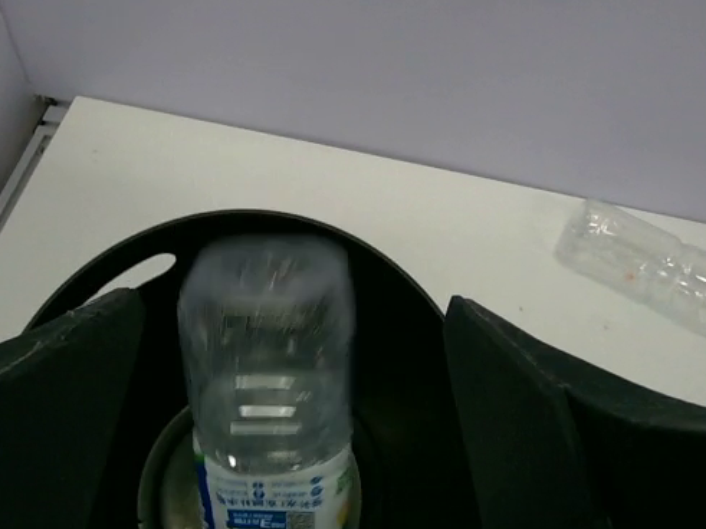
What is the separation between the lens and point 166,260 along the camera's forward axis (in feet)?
0.890

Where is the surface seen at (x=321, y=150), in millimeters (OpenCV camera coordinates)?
(-33, -119, 582)

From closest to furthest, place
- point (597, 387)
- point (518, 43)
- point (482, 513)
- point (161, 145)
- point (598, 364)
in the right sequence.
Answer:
point (597, 387), point (482, 513), point (518, 43), point (598, 364), point (161, 145)

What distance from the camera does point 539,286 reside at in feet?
1.795

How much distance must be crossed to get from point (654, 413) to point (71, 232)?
1.719 ft

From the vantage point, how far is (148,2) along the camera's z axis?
46.3 centimetres

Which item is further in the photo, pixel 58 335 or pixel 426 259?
pixel 426 259

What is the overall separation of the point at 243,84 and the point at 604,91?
32.1 centimetres

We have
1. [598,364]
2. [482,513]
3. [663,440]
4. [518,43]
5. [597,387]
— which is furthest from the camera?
[598,364]

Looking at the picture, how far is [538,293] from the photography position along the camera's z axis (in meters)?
0.543

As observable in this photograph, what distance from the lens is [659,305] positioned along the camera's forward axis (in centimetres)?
55.7

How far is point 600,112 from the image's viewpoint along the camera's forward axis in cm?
50.7

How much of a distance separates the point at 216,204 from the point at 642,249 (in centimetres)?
42.6

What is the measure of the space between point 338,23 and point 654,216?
0.389m

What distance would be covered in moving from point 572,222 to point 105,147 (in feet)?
1.570

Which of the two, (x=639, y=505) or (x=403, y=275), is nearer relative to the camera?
(x=639, y=505)

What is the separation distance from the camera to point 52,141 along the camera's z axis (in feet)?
1.782

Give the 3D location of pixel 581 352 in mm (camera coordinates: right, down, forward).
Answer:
(203, 79, 522)

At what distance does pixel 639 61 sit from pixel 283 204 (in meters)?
0.326

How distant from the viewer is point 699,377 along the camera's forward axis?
52.9 cm

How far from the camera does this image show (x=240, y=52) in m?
0.497

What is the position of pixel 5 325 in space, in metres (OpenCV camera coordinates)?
(-0.294, 0.052, 0.457)

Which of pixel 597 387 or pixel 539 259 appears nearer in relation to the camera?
pixel 597 387
